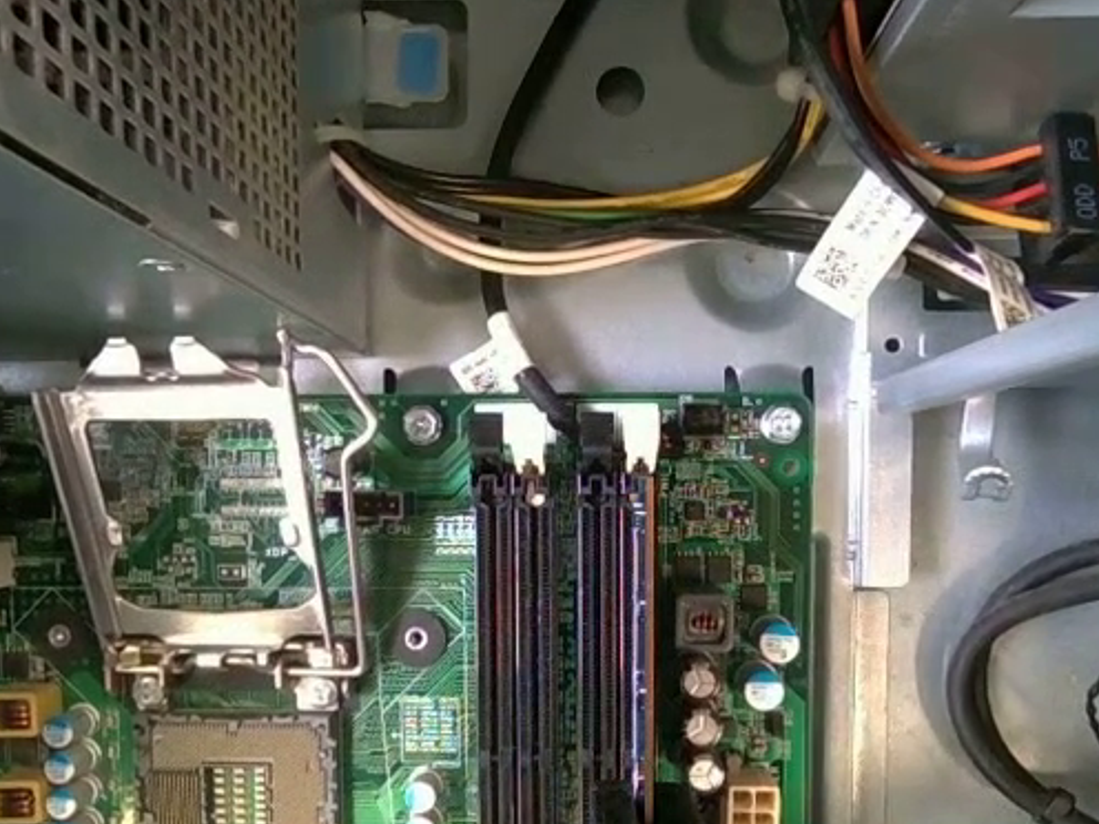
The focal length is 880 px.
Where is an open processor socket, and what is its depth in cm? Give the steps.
Location: (238, 805)
Endpoints: (140, 814), (335, 814)
Span in pixels = 335 - 140 = 195 px
Actual span ≈ 4.1 cm
Distance from the camera = focal length × actual span / span in pixels = 880 × 4.1 / 195 = 18.5 cm
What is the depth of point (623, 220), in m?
0.176
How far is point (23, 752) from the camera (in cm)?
18.1
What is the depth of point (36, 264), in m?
0.108
